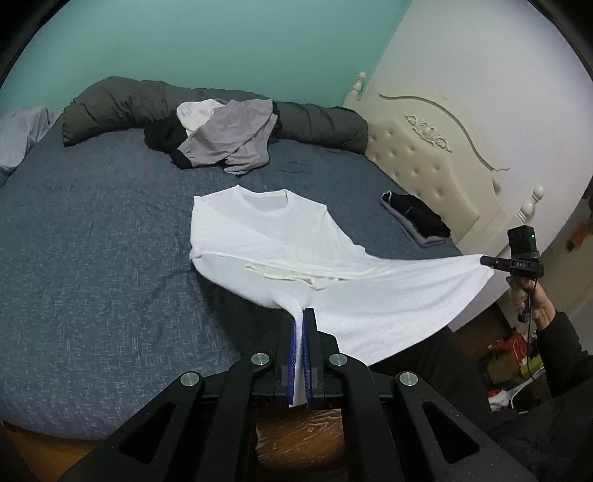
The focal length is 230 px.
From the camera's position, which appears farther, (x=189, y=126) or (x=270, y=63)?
(x=270, y=63)

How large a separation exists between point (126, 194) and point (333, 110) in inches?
50.20

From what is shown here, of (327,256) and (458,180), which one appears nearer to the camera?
(327,256)

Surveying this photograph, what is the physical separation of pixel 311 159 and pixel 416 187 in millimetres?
614

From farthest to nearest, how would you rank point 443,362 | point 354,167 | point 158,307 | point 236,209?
1. point 354,167
2. point 236,209
3. point 443,362
4. point 158,307

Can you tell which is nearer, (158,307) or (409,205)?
(158,307)

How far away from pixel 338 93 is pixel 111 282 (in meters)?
1.709

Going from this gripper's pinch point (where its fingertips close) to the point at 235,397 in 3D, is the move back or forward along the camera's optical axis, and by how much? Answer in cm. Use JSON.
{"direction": "back", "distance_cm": 7.4}

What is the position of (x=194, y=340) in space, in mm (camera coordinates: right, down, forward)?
(-174, 151, 345)

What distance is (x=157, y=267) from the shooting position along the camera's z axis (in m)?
0.412

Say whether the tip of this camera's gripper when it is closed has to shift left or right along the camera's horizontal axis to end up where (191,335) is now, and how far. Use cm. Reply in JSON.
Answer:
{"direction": "left", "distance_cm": 18.1}

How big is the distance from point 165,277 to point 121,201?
28.5 cm

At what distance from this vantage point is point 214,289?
431 millimetres

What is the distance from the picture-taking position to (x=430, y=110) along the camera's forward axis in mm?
935

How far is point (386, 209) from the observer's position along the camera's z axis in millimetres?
977

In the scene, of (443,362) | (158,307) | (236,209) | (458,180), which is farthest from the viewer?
(458,180)

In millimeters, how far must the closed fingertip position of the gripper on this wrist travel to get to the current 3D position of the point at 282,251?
432

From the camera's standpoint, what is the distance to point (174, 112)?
72.1 centimetres

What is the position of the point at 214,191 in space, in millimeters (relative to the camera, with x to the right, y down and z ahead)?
(-246, -184, 638)

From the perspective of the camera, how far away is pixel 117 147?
59.8cm

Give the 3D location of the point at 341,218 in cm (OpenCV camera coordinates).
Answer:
(16.5, -12.3, 80.3)

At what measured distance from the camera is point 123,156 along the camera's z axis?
1.919 ft

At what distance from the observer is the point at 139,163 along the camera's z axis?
595 mm

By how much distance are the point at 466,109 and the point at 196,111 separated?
130.8cm

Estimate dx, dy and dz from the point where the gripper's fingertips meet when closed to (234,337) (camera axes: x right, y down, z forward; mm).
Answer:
(-109, 118, 248)

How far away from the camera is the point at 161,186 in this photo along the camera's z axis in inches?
22.23

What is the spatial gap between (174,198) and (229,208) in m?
0.164
